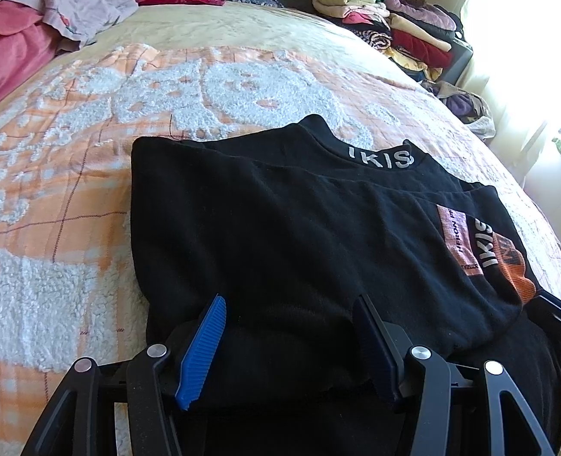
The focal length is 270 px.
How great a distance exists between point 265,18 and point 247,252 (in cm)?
101.8

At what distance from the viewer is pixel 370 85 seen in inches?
18.44

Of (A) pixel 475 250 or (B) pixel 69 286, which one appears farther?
(A) pixel 475 250

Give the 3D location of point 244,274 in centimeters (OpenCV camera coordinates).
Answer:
(-1.7, 2.2, 12.3)

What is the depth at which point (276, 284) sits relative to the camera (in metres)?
0.122

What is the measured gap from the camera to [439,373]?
0.058 m

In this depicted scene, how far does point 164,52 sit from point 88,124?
9.99 inches

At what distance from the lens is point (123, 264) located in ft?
0.432

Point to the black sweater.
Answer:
[288,241]

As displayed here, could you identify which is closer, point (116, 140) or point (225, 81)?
point (116, 140)

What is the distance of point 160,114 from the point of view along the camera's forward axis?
0.745 feet

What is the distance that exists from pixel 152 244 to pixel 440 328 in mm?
165

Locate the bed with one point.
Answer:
(51,220)

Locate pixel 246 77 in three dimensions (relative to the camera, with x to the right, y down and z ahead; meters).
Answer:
(-0.048, -0.208, 0.323)

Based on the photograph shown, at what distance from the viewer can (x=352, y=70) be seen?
0.519m

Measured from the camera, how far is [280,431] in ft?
0.298

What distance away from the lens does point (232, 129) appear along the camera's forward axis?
0.231 m

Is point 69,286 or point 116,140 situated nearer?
point 69,286

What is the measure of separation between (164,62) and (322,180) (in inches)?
13.12
